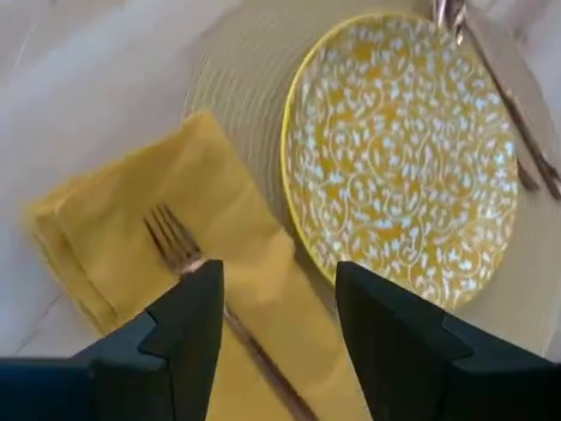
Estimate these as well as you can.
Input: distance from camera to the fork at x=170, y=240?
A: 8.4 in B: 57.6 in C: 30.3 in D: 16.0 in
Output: A: 8.4 in
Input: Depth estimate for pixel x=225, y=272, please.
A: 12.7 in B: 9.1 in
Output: B: 9.1 in
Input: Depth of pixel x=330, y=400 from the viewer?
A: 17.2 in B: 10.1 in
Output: B: 10.1 in
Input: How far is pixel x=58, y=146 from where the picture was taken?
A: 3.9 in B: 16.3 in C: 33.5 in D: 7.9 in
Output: D: 7.9 in
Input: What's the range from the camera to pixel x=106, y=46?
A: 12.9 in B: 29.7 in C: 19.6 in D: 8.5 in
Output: D: 8.5 in
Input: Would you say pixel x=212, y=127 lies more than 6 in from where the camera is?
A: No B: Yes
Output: B: Yes
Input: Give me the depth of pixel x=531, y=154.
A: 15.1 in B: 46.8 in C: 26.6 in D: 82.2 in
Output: A: 15.1 in
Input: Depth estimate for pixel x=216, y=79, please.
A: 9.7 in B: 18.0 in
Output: A: 9.7 in
